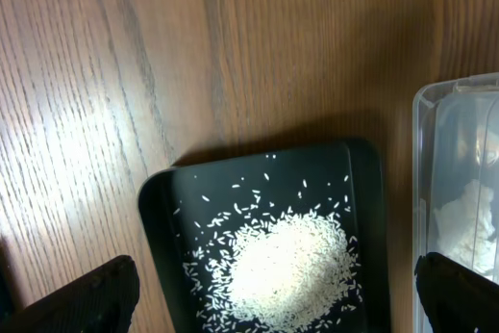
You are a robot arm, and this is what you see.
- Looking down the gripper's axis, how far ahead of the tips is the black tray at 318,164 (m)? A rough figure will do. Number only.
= 0.18
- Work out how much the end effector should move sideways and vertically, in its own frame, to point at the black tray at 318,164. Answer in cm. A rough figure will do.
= 4 to the right, then 5 down
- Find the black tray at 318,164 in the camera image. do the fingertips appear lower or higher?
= lower
